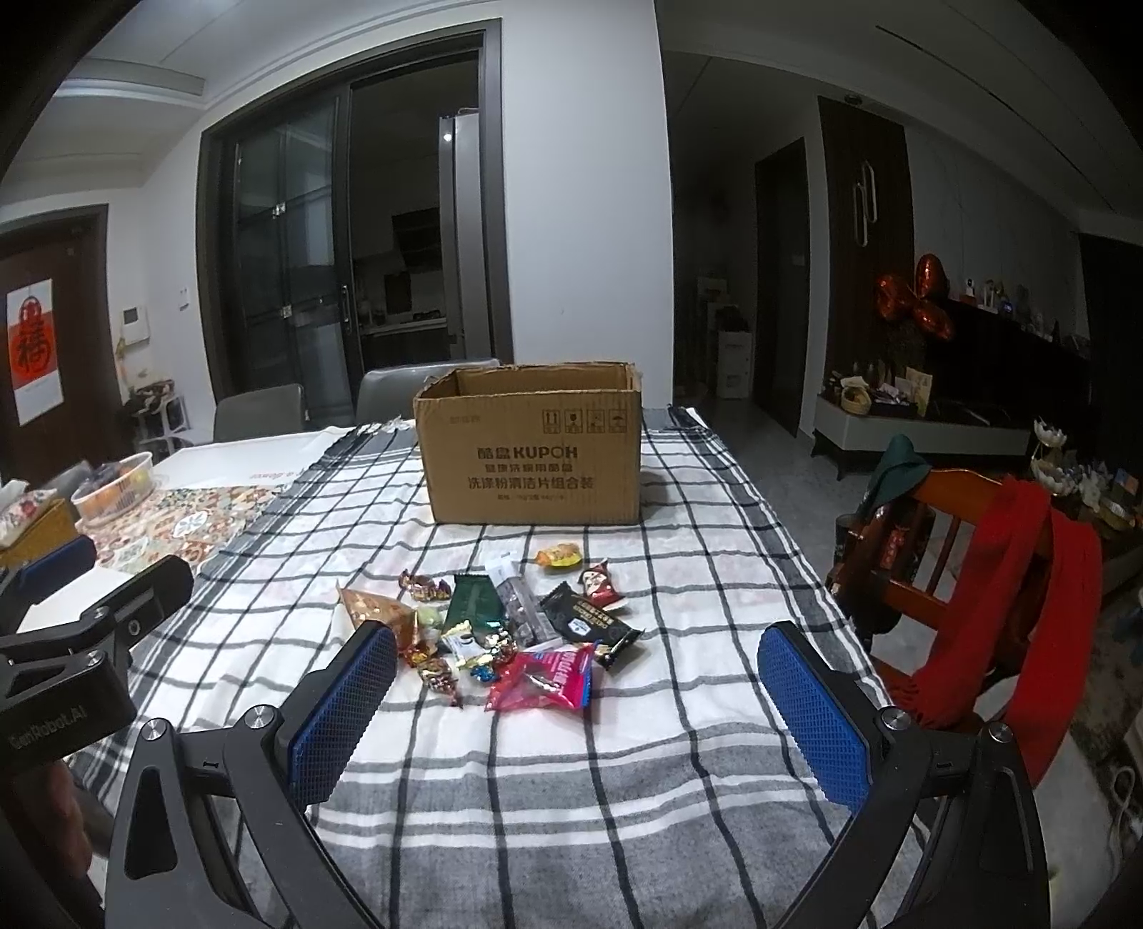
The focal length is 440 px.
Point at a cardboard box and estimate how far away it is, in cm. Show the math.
Pixel: (521, 443)
Edges: (420, 449), (639, 442)
Size in the image = sqrt((639 - 420)**2 + (449 - 442)**2) = 219 px
True size ~ 22.8 cm
Depth = focal length * true size / size in the image = 440 * 22.8 / 219 = 45.8 cm
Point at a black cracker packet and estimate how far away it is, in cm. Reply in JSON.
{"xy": [577, 617], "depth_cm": 33.4}
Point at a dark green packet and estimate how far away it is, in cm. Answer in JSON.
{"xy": [473, 601], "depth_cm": 35.8}
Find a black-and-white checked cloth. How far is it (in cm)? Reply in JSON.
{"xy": [672, 805], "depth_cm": 19.7}
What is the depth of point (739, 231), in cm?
308.5
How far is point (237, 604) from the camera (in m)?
0.353
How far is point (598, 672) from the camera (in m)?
0.297
